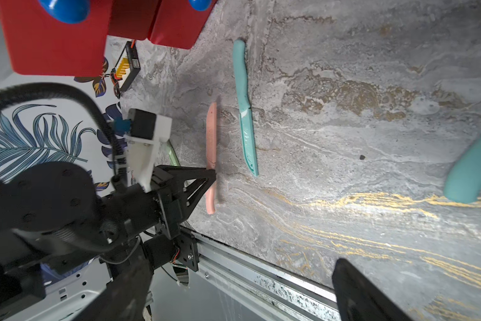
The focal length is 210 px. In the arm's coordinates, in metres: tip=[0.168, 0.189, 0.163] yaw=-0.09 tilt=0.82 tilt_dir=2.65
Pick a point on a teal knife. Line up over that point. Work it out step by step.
Teal knife: pixel (246, 120)
Going straight down, the gripper lands at: (355, 188)
Error right in the image ≈ -0.142 m
Error up in the image ≈ 0.056 m
Image right, in the arm's axes = (cos(yaw), sin(yaw)) = (cos(-0.09), sin(-0.09)) = (0.996, -0.090)
Image up, in the arm's axes = (-sin(yaw), cos(yaw)) = (0.090, 0.996)
Move = error right × image right + error up × image up = -0.142 × (0.996, -0.090) + 0.056 × (0.090, 0.996) = (-0.136, 0.069) m
Goal = tip + move = (0.168, 0.189) + (-0.136, 0.069) = (0.032, 0.258) m
Length of the move = √((-0.136)² + 0.069²) = 0.153 m
Already lined up (within 0.02 m)? 0.153 ≥ 0.02, so no
